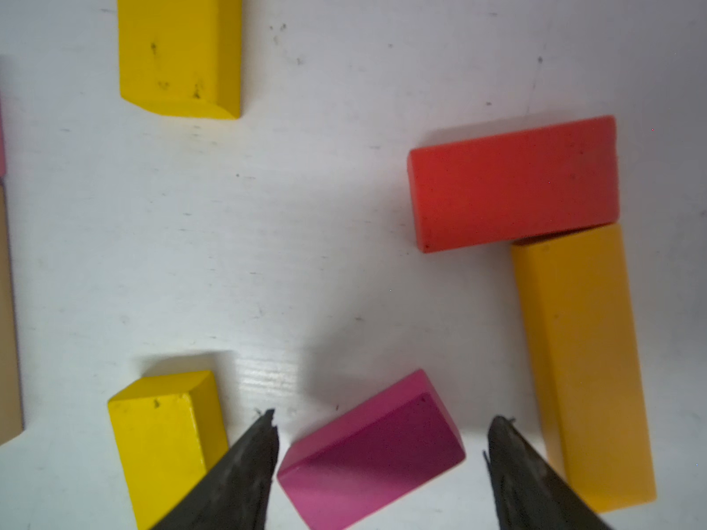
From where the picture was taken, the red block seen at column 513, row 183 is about 86 mm away.
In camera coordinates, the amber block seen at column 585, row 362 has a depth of 90 mm.
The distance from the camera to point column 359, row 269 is 105 mm.
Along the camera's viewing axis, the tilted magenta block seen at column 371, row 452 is 96 mm out.
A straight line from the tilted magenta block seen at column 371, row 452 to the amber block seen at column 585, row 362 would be 74 mm long.
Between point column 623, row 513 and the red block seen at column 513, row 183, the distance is 133 mm.
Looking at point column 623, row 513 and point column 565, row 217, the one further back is point column 623, row 513.
